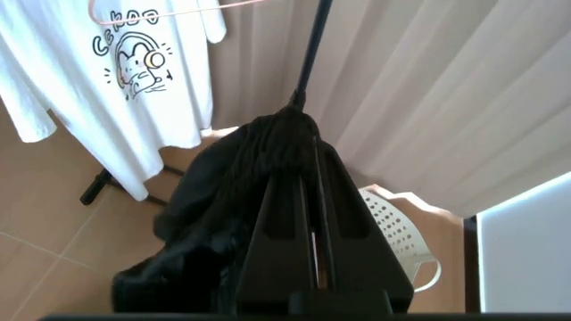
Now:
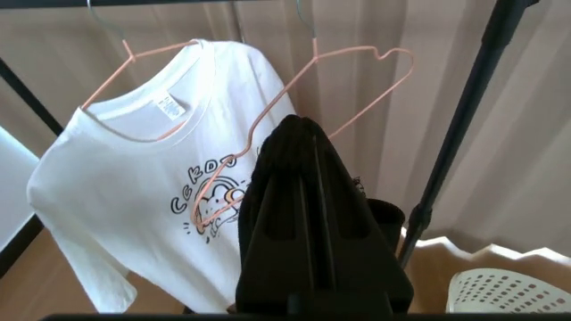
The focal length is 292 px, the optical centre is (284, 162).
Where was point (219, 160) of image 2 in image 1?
[141, 12]
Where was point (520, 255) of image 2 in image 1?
[392, 196]
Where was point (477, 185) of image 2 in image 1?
[373, 122]
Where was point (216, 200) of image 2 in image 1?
[136, 61]
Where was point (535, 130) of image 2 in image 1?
[420, 79]
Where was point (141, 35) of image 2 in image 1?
out of view
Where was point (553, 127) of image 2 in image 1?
[432, 78]
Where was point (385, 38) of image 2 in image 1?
out of view
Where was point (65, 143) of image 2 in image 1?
out of view
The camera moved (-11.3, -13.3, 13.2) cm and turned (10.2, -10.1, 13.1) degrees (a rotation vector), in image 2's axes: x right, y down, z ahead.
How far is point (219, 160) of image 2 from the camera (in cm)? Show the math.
In image 1: (141, 12)
Lens distortion: small
Without the rotation = (141, 12) rotated by (-10.2, 10.1, -13.1) degrees = (186, 106)
Parallax in y = 106 - 160 = -54 px
Pixels from centre = 106 - 162 = -56 px
Depth = (focal length * move down - pixels from centre * move ahead) / parallax = (292 * (-13.3) - (-56) * 13.2) / (-54) = (-3883.6 - (-739.2)) / (-54) = -3144.4 / (-54) = 58.2 cm
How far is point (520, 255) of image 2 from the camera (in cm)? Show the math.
In image 1: (392, 196)
Lens distortion: small
Without the rotation = (392, 196) rotated by (-10.2, 10.1, -13.1) degrees = (472, 220)
Parallax in x = 472 - 520 = -48 px
Pixels from centre = 472 - 284 = 188 px
Depth = (focal length * move right - pixels from centre * move ahead) / parallax = (292 * (-11.3) - 188 * 13.2) / (-48) = (-3299.6 - 2481.6) / (-48) = -5781.2 / (-48) = 120.4 cm
